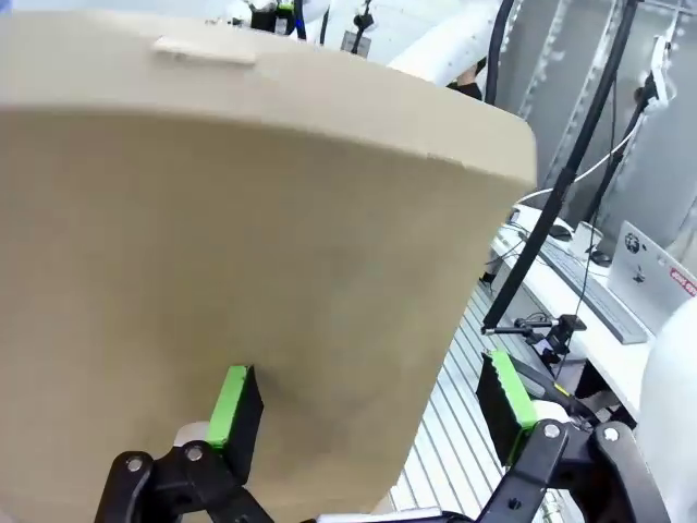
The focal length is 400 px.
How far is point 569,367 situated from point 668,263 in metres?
0.382

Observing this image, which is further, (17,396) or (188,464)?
(17,396)

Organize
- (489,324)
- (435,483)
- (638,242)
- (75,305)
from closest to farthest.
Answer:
(75,305), (435,483), (489,324), (638,242)

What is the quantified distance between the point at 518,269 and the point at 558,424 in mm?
485

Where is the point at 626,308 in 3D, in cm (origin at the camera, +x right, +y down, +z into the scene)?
(69.4, 10.4, 81.1)

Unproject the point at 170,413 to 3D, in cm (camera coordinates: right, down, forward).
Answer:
(-6.8, 5.6, 13.3)

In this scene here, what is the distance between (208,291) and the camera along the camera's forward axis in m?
0.118

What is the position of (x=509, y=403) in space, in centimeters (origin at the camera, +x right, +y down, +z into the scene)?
(4.8, 4.1, 10.7)

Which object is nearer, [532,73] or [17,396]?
[17,396]

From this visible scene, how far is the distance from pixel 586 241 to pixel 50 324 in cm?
130.8

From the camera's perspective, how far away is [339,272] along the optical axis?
135 millimetres

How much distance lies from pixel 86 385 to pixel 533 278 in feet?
2.829

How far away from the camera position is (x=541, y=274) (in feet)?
2.783

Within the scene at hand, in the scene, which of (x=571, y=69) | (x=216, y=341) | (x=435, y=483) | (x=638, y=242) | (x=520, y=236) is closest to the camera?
(x=216, y=341)

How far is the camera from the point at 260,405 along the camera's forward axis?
0.137 m

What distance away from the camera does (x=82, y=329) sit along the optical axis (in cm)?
10.7

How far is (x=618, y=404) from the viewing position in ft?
1.812

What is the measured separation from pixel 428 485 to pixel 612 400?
386 millimetres

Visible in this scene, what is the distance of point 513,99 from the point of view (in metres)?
2.824

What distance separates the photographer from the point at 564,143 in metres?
2.385

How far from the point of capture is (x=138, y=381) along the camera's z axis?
12.3 centimetres

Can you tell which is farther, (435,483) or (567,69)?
(567,69)

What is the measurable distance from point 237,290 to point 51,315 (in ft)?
0.210
